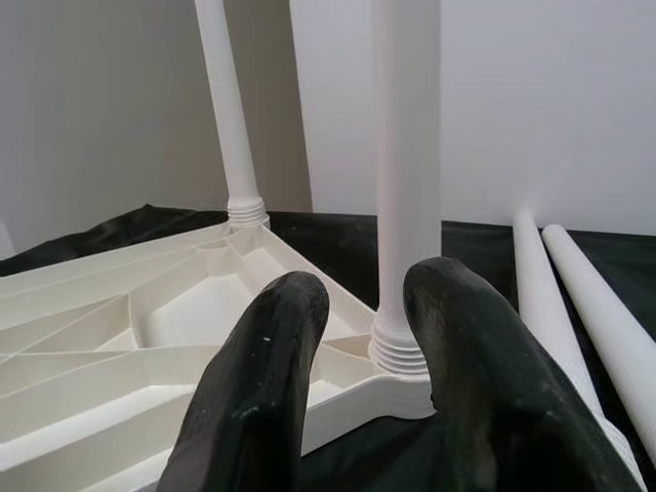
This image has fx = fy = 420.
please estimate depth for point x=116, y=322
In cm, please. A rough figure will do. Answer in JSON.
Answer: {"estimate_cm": 35}
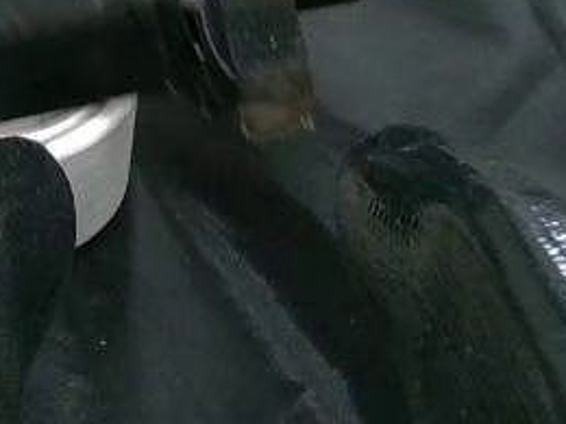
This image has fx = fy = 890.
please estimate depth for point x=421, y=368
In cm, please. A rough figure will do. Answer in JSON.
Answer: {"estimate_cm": 9}
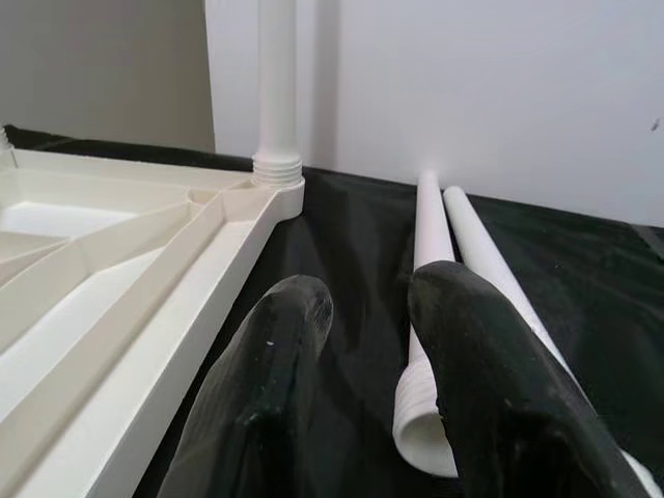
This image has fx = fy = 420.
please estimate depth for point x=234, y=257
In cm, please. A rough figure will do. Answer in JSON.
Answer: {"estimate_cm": 29}
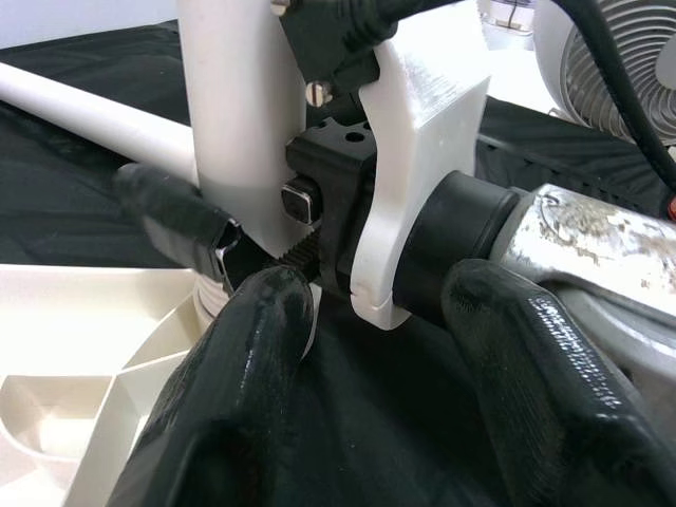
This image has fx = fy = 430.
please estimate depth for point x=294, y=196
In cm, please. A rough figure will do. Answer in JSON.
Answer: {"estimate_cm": 13}
